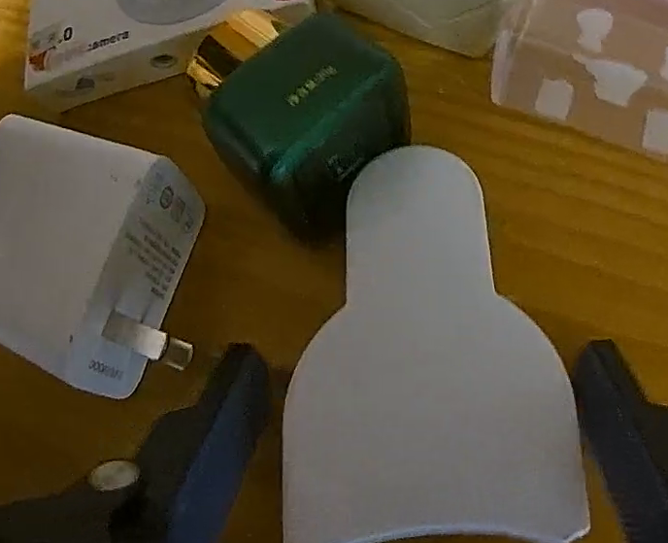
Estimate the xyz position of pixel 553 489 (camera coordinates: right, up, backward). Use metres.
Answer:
(0.035, -0.037, -0.089)

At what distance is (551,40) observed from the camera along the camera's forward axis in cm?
11.8

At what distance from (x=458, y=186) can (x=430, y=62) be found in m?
0.046

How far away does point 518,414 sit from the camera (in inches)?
3.77

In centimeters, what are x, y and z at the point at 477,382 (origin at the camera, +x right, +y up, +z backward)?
(2.4, -1.9, -9.9)

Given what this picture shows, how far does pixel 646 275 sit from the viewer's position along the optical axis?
0.121 m

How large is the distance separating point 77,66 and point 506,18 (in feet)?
0.371

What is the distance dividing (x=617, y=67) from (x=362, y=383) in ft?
0.279

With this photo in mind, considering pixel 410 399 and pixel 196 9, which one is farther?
pixel 196 9

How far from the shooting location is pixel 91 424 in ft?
0.448

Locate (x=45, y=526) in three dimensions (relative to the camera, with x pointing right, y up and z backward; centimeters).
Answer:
(-4.2, -3.7, -7.3)

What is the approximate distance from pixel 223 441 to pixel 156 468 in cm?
1.5

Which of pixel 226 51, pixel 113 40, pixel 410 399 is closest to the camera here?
pixel 410 399

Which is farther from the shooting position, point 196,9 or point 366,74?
point 196,9

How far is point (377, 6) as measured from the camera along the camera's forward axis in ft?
0.473

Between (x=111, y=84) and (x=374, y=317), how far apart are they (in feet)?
0.347

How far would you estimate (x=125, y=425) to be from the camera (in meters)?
0.135

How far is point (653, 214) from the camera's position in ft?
0.409

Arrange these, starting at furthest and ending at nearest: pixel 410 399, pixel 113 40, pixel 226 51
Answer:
pixel 113 40, pixel 226 51, pixel 410 399

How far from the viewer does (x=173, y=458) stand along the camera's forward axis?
0.284 feet

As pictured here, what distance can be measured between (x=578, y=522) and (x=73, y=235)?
0.360ft

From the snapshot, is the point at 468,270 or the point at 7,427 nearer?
the point at 468,270

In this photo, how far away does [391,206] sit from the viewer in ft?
0.389
